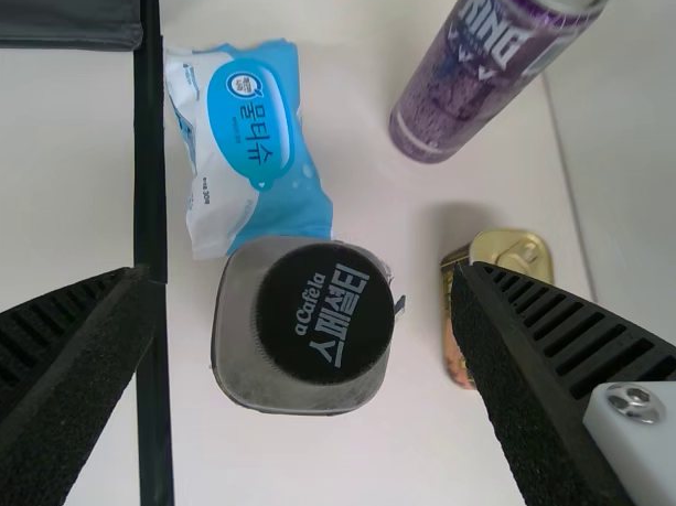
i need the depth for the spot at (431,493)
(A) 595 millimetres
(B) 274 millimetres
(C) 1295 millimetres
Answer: B
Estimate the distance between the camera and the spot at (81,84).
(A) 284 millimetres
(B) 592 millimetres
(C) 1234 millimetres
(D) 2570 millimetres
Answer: A
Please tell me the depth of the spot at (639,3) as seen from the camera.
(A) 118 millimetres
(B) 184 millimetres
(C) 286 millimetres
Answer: C
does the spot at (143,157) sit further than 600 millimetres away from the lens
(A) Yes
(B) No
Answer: B
